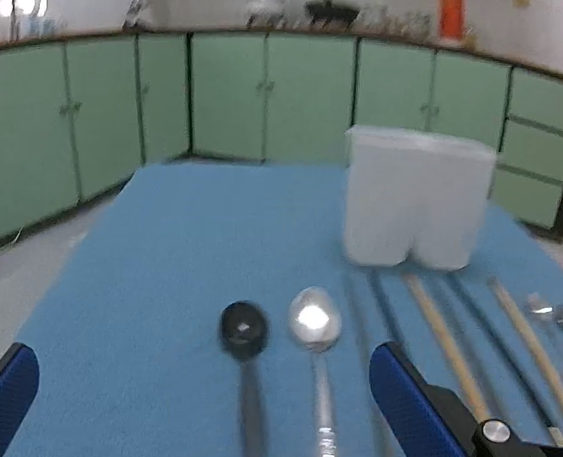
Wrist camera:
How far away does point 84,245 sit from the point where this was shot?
38.5 centimeters.
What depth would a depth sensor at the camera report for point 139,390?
22.8 centimeters.
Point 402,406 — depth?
9.3 centimeters.
